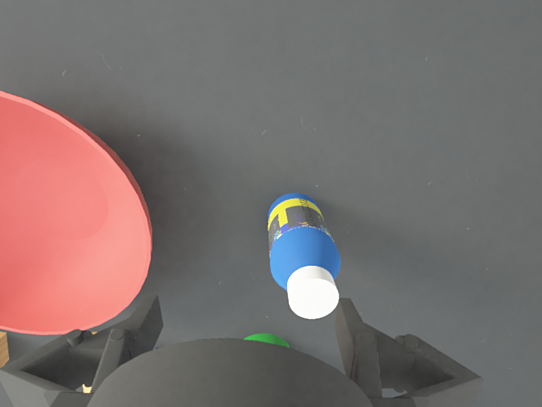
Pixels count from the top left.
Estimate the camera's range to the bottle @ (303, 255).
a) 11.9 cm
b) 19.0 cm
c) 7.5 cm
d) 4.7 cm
b)
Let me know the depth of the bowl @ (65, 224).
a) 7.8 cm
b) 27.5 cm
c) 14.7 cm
b)
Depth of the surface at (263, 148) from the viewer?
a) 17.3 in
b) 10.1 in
b)
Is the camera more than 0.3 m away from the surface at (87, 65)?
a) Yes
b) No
b)
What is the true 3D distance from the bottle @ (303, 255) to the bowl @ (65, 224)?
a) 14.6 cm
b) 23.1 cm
b)
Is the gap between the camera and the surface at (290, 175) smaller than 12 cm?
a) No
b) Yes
a)
